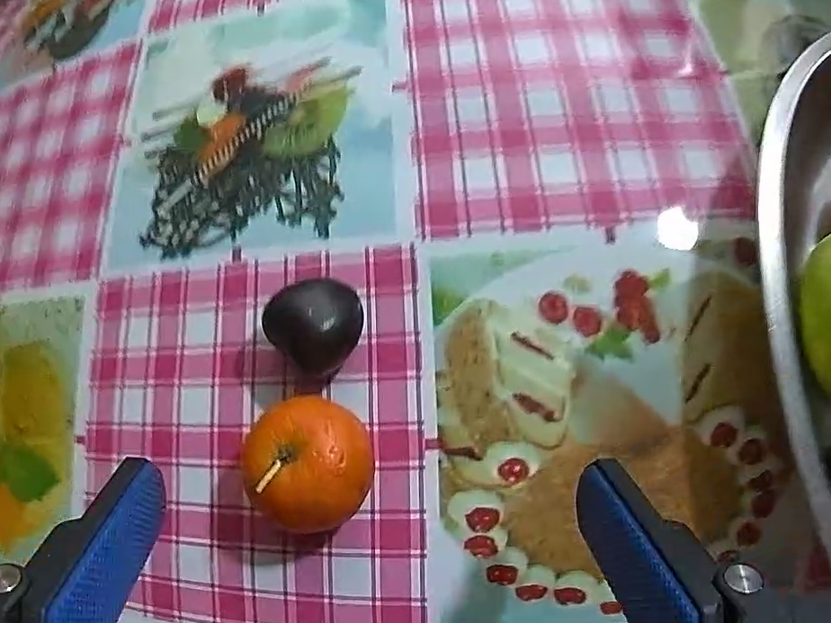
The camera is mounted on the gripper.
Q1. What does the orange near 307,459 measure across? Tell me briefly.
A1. 1.4in or so.

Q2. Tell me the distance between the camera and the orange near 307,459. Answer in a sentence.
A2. I'd say 5.2in.

